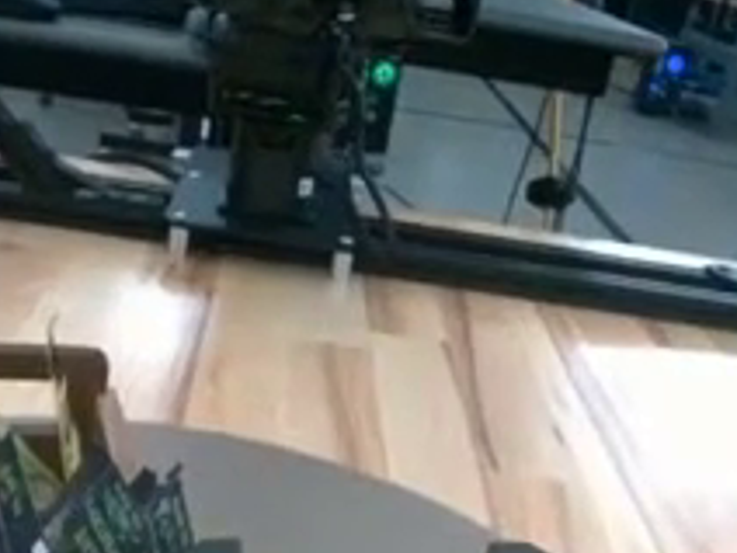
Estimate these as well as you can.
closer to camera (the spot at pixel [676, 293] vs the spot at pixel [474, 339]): The spot at pixel [474, 339]
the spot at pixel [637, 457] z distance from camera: 56 cm
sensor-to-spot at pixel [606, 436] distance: 58 cm
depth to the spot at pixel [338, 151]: 79 cm
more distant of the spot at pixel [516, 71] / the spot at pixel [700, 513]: The spot at pixel [516, 71]
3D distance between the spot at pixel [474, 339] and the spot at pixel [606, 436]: 12 cm
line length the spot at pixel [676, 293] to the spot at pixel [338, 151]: 25 cm
